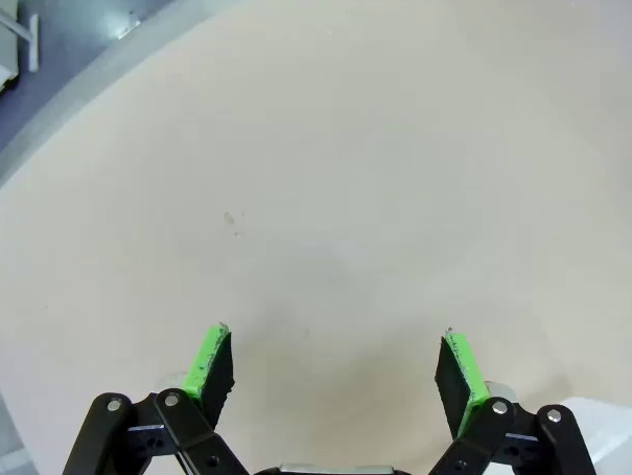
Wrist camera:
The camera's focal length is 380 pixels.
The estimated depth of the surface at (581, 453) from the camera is 7 cm.
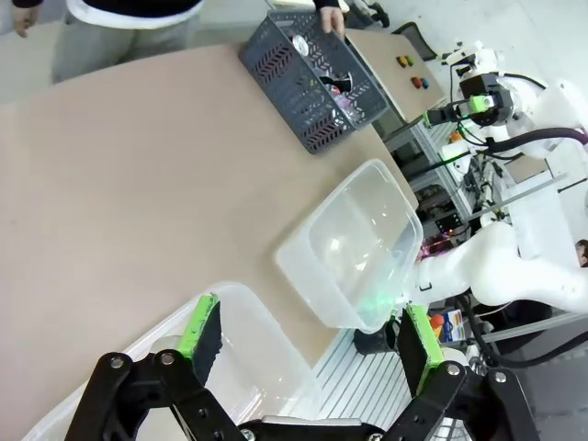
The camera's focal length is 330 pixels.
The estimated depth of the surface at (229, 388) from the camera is 42 cm.
